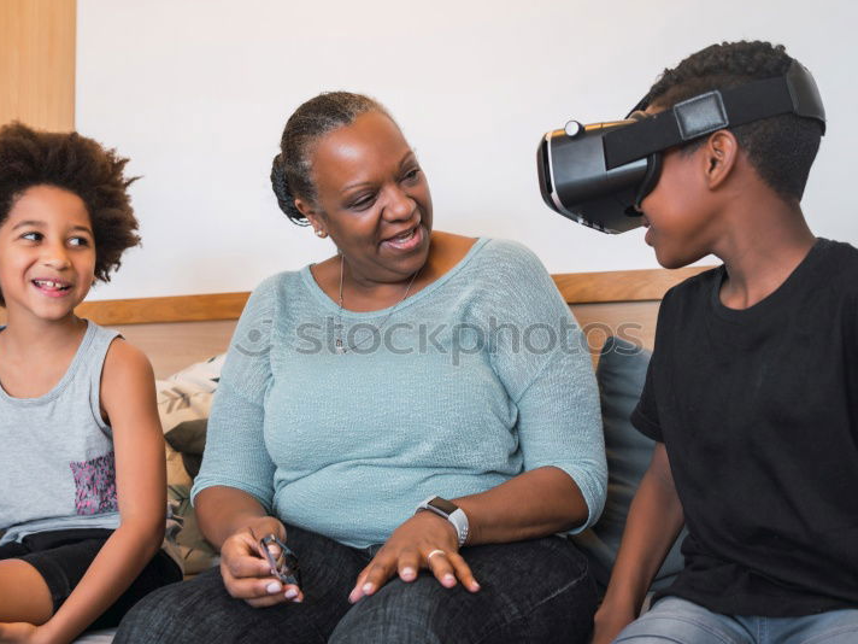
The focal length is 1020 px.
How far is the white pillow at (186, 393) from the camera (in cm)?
196.8
